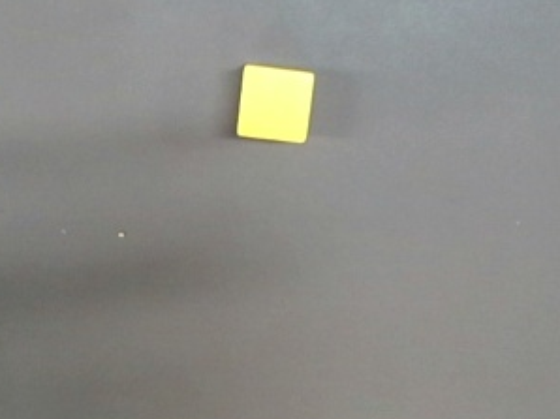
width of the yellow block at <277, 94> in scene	48 millimeters.
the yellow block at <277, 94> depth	504 millimeters.
